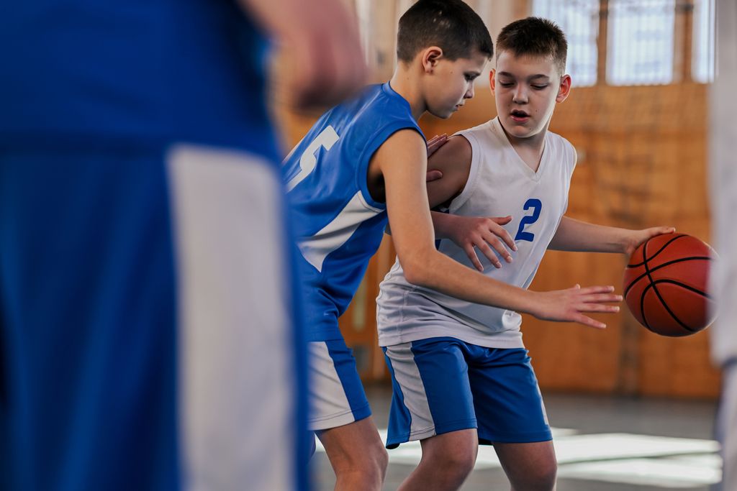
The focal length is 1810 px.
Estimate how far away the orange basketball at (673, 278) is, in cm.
568.0
